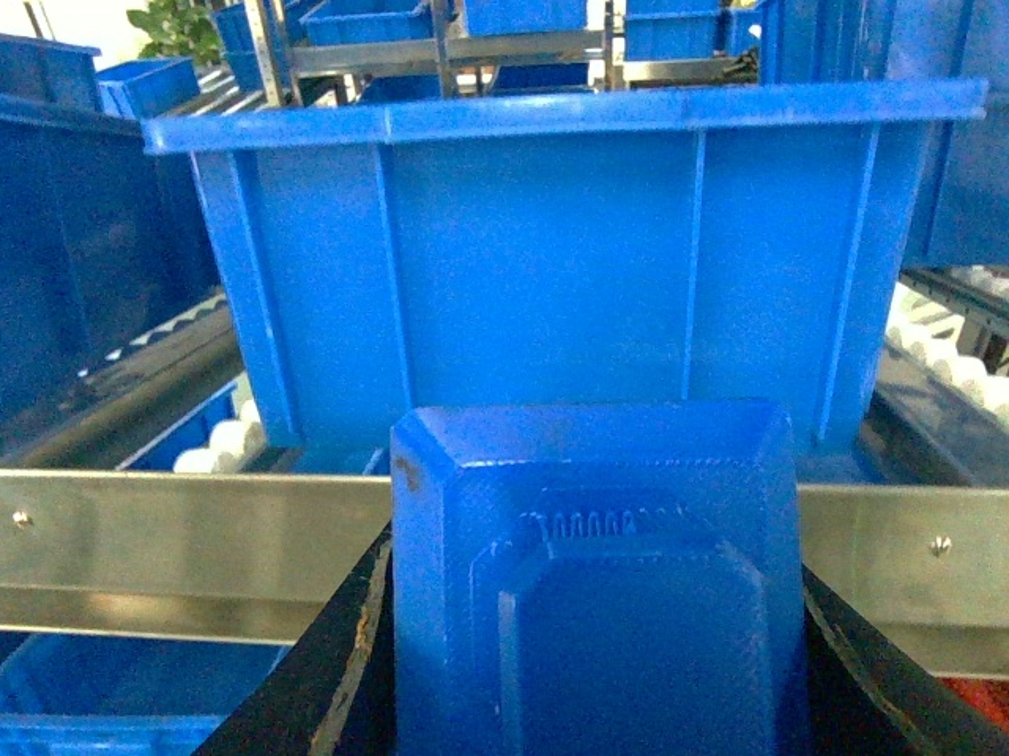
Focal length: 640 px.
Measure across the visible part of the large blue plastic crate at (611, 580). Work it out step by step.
Physical span ≈ 4.5 cm
Endpoints: (395, 585), (800, 577)
Span in pixels = √((800 − 395)² + (585 − 577)²) = 405 px
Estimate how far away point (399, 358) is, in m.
0.324
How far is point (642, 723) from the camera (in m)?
0.064
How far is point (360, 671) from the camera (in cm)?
6.3
